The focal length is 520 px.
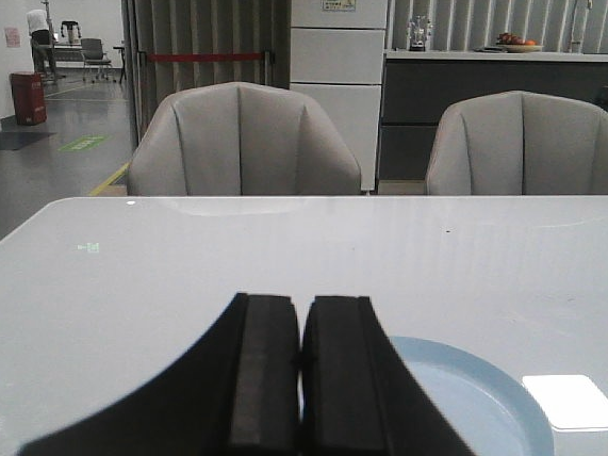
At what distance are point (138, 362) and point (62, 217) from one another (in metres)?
0.44

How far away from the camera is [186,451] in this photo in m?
0.06

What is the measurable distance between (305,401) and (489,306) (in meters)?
0.51

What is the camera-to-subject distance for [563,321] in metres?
0.53

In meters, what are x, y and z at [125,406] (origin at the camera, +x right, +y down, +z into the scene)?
(-0.025, 0.025, 0.074)

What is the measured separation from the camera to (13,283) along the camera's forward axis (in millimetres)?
589

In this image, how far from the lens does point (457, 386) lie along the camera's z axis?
1.407 ft

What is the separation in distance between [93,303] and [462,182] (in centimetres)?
78.2

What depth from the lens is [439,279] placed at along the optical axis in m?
0.61

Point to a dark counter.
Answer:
(495, 80)

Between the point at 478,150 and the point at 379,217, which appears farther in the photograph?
the point at 478,150

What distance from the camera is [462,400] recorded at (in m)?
0.41

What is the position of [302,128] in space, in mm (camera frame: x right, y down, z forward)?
(-2, -222, 1158)

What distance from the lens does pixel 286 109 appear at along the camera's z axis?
1170 mm

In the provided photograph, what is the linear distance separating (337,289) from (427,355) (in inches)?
5.90

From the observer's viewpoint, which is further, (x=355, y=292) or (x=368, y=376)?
(x=355, y=292)

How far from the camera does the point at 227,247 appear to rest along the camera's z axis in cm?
69.6

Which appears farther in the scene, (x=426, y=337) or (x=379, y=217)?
(x=379, y=217)
